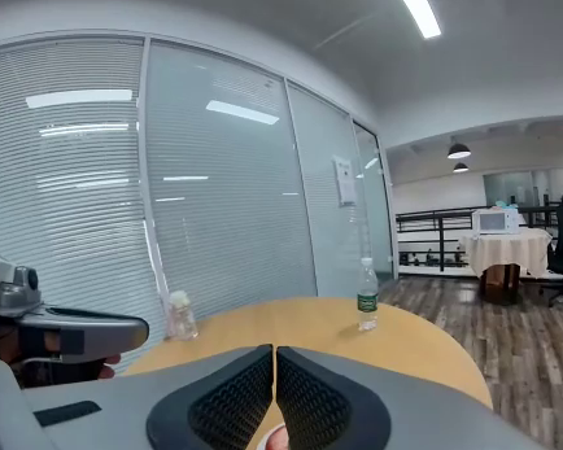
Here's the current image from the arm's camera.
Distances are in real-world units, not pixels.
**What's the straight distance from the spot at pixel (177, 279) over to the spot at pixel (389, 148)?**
around 132.1 inches

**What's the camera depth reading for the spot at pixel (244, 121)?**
around 46.7 inches

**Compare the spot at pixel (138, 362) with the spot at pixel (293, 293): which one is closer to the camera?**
the spot at pixel (138, 362)

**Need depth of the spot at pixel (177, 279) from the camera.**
around 32.9 inches

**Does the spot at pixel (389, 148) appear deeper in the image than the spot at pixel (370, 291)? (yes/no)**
yes

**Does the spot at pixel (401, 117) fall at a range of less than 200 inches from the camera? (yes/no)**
yes

